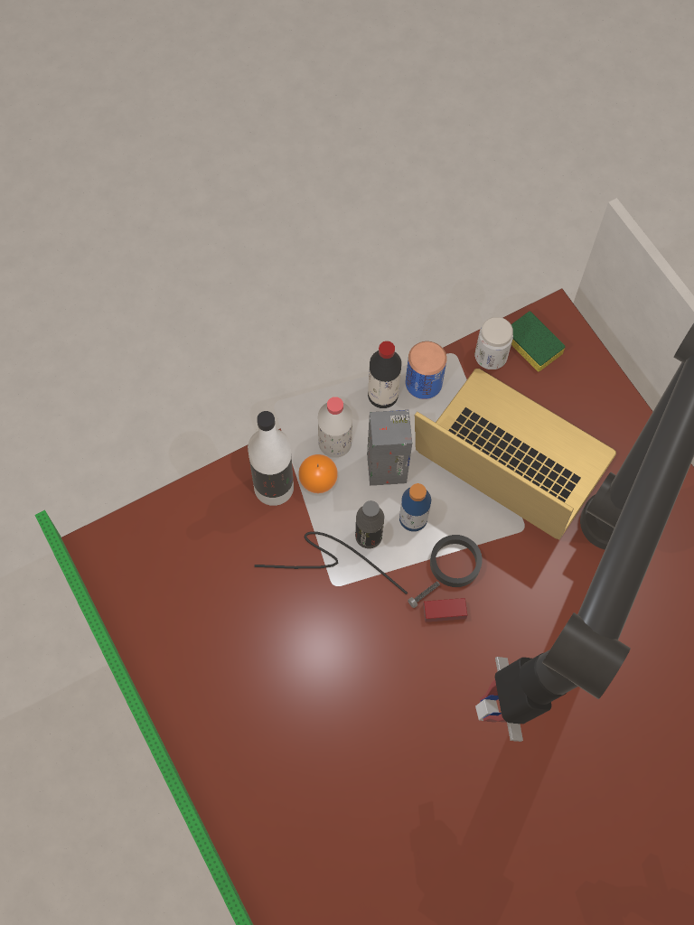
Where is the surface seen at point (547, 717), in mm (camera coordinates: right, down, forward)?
(355, 453, 2128)

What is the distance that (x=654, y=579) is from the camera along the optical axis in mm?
2234

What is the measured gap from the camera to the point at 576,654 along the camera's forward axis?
1643 millimetres

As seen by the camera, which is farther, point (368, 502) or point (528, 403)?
point (528, 403)

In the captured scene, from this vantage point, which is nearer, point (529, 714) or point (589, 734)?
point (529, 714)

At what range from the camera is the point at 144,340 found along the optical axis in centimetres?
347.1

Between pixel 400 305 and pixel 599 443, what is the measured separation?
1310 millimetres

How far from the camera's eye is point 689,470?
2324 mm

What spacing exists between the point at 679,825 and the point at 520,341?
3.139ft

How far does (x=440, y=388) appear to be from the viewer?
2.373 meters

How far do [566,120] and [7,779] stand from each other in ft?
8.394

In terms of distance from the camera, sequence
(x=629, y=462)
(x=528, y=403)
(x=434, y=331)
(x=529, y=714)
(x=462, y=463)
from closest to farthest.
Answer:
(x=529, y=714) → (x=629, y=462) → (x=462, y=463) → (x=528, y=403) → (x=434, y=331)

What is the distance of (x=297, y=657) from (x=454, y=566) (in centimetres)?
33.7

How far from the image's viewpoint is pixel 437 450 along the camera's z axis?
7.340 feet

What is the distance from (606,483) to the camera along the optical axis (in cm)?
215.9

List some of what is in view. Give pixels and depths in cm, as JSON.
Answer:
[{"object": "block", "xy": [486, 708], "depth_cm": 182.6}]

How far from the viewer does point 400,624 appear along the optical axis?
86.38 inches

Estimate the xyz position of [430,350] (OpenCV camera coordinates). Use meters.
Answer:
(0.160, -0.216, 2.299)
